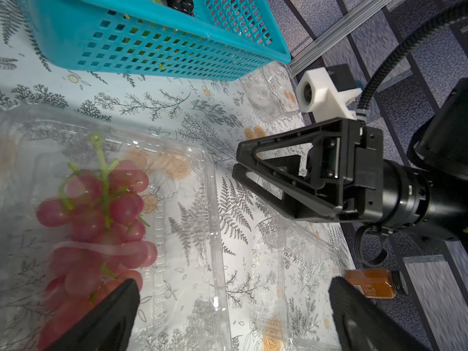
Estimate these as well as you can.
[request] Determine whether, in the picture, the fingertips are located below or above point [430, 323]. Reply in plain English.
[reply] In the picture, the fingertips are above point [430, 323].
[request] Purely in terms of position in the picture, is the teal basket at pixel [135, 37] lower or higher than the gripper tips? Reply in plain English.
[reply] In the picture, the teal basket at pixel [135, 37] appears higher than the gripper tips.
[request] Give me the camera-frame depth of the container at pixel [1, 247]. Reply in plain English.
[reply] 12 centimetres.
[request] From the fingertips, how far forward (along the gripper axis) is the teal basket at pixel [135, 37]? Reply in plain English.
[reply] About 13 centimetres.
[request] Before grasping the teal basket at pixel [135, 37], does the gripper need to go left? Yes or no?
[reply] yes
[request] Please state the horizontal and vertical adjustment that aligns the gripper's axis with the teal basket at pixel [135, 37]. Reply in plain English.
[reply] Go 8 centimetres left and 11 centimetres up.
